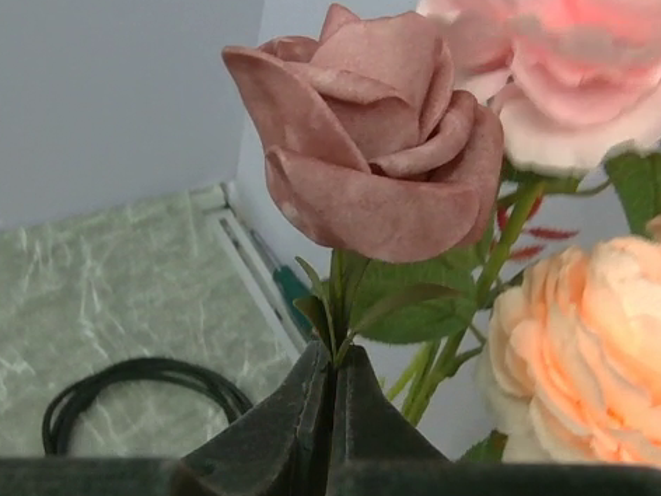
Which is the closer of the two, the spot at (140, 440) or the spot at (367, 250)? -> the spot at (367, 250)
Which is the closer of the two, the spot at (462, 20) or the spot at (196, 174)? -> the spot at (462, 20)
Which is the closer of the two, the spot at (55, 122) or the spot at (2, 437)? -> the spot at (2, 437)
